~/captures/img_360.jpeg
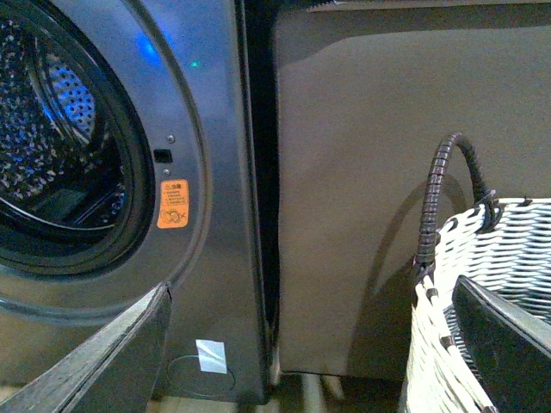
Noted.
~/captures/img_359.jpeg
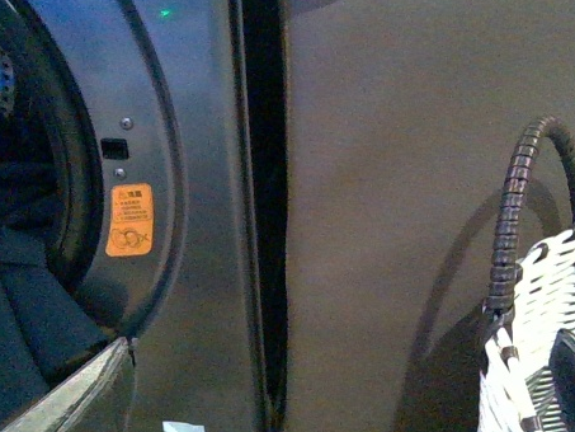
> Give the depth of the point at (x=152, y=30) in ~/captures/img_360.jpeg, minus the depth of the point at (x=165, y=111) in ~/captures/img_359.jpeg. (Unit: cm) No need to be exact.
-4 cm.
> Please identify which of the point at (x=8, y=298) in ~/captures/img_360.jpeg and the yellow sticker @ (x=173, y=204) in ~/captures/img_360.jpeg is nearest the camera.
The yellow sticker @ (x=173, y=204) in ~/captures/img_360.jpeg.
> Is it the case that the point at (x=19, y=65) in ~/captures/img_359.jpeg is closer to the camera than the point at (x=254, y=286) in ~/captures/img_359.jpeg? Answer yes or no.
Yes.
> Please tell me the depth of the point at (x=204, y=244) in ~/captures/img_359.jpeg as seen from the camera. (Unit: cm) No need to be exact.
About 38 cm.
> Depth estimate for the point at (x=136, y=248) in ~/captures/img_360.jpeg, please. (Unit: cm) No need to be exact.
About 43 cm.
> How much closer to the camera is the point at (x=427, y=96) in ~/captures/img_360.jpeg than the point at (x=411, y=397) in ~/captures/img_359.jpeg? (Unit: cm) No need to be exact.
15 cm.
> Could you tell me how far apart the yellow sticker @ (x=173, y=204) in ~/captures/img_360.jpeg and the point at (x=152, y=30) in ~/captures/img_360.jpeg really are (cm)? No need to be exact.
About 17 cm.
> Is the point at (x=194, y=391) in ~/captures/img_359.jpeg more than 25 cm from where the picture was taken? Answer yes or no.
Yes.
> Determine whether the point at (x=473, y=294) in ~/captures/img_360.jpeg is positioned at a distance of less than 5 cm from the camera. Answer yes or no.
No.
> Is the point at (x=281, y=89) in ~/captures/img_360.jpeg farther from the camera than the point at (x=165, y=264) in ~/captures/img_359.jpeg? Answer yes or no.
No.
